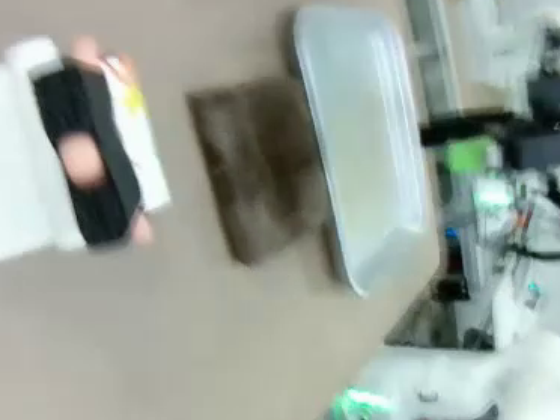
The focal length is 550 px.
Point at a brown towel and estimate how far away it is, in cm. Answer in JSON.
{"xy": [255, 128], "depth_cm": 51.1}
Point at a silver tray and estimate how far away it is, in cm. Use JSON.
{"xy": [351, 57], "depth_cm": 70.7}
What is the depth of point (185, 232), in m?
0.46
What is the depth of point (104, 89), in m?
0.24
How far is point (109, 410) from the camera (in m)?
0.39
